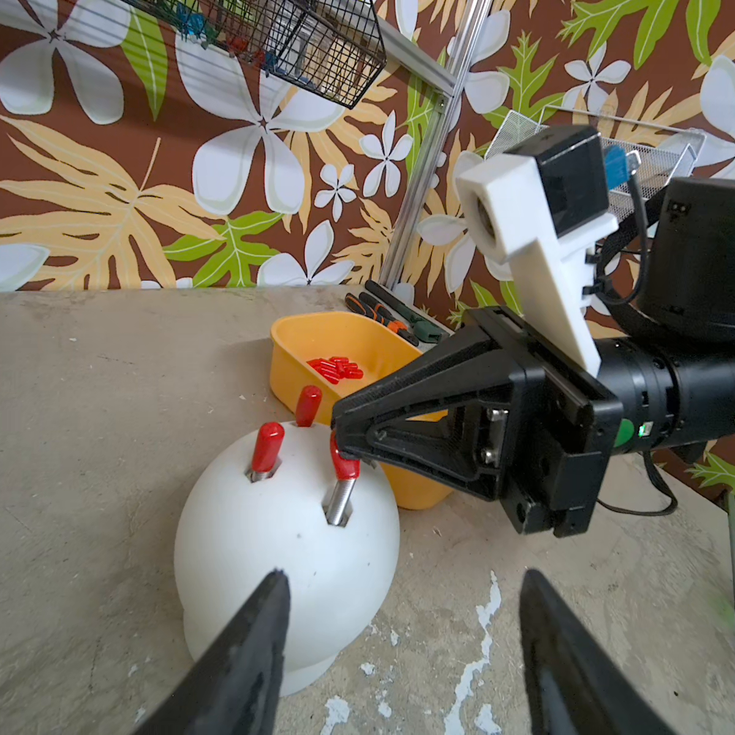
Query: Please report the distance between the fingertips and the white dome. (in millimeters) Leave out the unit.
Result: 98
